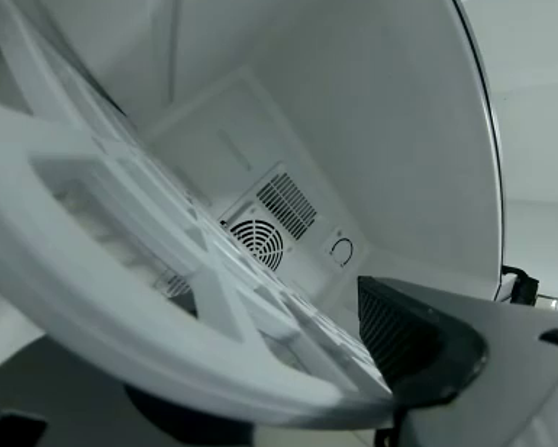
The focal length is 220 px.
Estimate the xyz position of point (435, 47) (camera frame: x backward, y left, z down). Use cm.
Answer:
(-7.5, -8.5, -9.2)

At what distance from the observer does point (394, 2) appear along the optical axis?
0.07 m

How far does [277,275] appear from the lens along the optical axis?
29.1 centimetres

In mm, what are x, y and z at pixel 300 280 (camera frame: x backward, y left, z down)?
(-312, -29, 81)

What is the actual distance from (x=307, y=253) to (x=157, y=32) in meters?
0.28

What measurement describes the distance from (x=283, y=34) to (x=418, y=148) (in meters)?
0.15

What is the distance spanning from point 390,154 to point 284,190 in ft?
0.44

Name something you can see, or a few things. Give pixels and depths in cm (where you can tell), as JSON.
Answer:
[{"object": "fan vent", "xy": [264, 228], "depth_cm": 26.4}, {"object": "shelf", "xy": [54, 228]}]

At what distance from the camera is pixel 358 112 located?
155 mm

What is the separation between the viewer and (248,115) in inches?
8.67

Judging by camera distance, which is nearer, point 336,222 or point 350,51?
point 350,51

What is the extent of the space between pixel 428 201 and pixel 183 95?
24.4 centimetres

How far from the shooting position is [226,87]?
200 mm

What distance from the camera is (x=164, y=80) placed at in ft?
0.34

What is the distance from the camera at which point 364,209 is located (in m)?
0.28

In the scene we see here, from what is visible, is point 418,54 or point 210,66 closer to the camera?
point 418,54

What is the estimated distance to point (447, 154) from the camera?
0.13 meters

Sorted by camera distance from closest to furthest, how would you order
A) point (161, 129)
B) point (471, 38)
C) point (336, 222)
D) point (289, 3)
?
point (471, 38) < point (289, 3) < point (161, 129) < point (336, 222)
